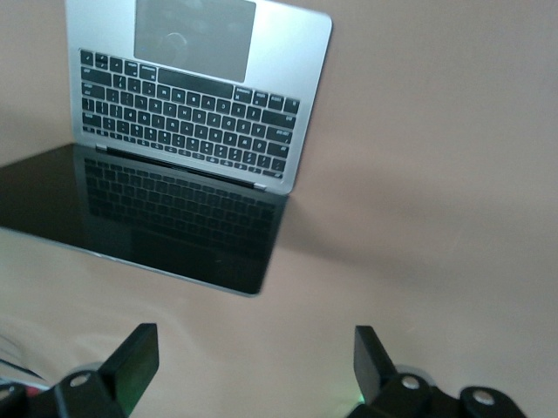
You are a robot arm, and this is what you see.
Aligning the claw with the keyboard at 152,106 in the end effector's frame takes 15 cm to the left and 16 cm up.
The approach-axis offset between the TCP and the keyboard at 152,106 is 28 cm.
